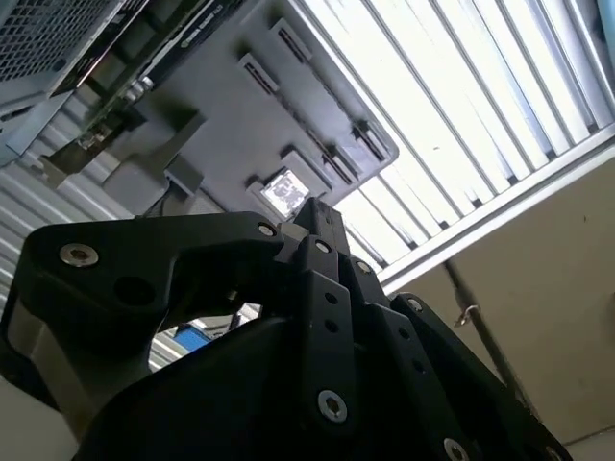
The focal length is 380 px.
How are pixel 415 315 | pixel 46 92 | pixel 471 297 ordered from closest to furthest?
pixel 415 315, pixel 46 92, pixel 471 297

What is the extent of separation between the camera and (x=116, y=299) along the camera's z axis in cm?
6.7

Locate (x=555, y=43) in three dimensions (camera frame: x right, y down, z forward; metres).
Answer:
(0.209, -0.156, 0.316)

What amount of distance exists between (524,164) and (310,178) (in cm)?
21.2

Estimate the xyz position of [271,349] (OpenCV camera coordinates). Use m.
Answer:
(-0.007, 0.025, 0.078)

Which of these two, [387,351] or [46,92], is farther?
[46,92]

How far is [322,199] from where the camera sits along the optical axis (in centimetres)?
37.4

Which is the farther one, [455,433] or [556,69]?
[556,69]

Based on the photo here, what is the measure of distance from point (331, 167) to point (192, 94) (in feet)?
0.457

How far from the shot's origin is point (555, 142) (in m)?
0.361

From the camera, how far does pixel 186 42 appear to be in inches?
9.57

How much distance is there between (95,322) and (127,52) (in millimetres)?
324

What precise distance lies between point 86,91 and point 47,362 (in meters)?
0.338

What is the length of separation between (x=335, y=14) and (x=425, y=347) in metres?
0.288

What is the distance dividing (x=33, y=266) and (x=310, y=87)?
0.295m

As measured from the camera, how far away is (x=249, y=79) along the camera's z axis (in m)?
0.322

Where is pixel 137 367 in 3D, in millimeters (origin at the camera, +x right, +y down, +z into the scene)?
(-31, 25, 70)

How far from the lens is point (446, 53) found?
0.319 meters

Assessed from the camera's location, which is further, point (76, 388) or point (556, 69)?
point (556, 69)

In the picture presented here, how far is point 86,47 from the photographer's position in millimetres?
265

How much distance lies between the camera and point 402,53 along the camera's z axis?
0.320m

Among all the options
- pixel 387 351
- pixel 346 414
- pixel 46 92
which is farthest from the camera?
pixel 46 92

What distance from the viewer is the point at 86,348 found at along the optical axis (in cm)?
6.7
